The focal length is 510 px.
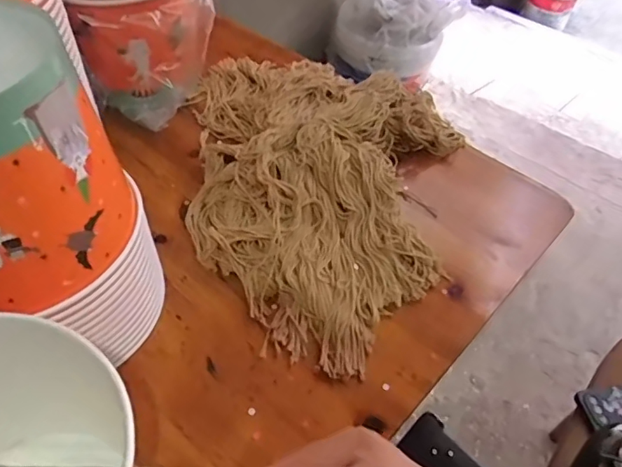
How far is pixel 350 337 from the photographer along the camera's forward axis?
1.339 feet

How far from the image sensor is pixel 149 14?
0.519m

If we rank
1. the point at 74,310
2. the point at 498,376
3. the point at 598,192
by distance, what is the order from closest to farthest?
1. the point at 74,310
2. the point at 498,376
3. the point at 598,192

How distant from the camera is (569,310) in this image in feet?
4.095

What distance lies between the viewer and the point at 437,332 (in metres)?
0.425

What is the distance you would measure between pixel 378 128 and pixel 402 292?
0.643ft

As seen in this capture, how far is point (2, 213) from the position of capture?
26.4 centimetres

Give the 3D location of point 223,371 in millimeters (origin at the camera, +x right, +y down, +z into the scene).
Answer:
(-68, 108, 396)

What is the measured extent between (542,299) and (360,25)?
85.9cm

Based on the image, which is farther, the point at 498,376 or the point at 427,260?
the point at 498,376

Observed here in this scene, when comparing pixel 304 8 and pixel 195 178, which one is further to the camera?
pixel 304 8

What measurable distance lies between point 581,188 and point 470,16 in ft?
4.226

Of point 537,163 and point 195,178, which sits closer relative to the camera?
point 195,178

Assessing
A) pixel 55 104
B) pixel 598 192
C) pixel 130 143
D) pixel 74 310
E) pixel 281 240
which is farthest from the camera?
pixel 598 192

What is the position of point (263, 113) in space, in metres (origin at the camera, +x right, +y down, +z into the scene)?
(-0.053, -0.134, 0.568)

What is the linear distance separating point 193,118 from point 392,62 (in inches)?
36.80

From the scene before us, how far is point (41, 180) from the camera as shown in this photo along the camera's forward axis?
0.884 feet

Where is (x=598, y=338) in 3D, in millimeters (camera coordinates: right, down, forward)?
(681, 249, 1205)

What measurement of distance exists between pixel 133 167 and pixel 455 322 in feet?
1.184

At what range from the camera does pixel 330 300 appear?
42.0 centimetres

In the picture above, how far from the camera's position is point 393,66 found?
140.3cm

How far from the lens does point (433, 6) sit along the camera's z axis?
137.3cm

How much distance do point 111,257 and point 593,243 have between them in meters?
1.389
